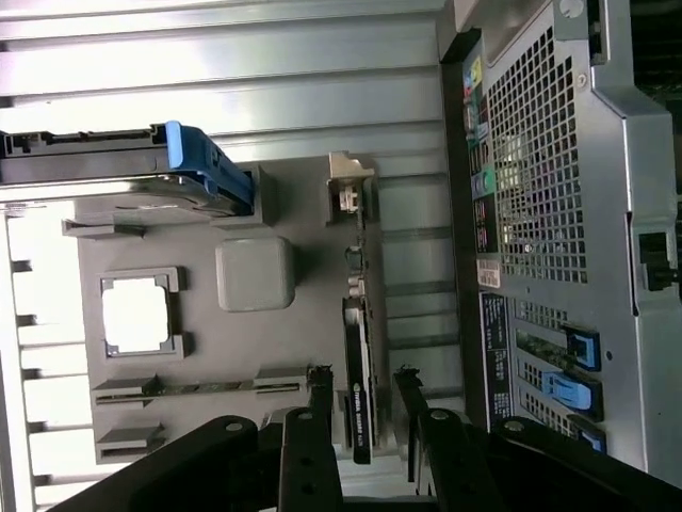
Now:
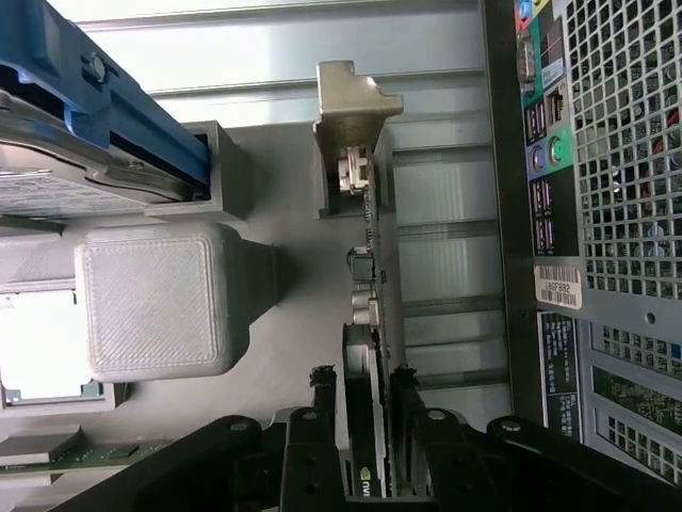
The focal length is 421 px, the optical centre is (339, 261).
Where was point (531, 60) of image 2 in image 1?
[472, 118]
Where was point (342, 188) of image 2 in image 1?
[342, 208]
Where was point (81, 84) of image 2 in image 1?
[213, 167]
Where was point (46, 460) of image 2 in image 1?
[139, 392]
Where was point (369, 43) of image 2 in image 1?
[361, 99]
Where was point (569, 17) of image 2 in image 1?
[490, 96]
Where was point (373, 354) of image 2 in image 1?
[361, 313]
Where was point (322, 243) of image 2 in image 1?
[327, 243]
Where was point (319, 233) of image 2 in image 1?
[325, 236]
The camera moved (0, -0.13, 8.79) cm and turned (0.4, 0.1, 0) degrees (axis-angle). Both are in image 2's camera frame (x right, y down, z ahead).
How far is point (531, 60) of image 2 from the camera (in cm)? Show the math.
Match in image 1: (472, 118)
Lens distortion: small
Corrected for the turn = (472, 118) rotated by (-0.4, -0.1, 0) degrees = (471, 121)
Shift in y = 121 - 60 = 61 px
Pixels from centre = 121 - 261 = -140 px
Depth = (focal length * move down - pixels from centre * move ahead) / shift = (421 * (-0.13) - (-140) * 8.79) / 61 = (-54.73 - (-1230.6)) / 61 = 1175.87 / 61 = 19.3 cm
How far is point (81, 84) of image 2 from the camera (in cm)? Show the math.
Match in image 1: (213, 167)
Lens distortion: small
Corrected for the turn = (213, 167) rotated by (-0.4, -0.1, 0) degrees = (212, 170)
Shift in x = 212 - 81 = 131 px
Pixels from centre = 212 - 339 = -127 px
Depth = (focal length * move right - pixels from centre * move ahead) / shift = (421 * 0 - (-127) * 8.79) / 131 = (0 - (-1116.33)) / 131 = 1116.33 / 131 = 8.5 cm
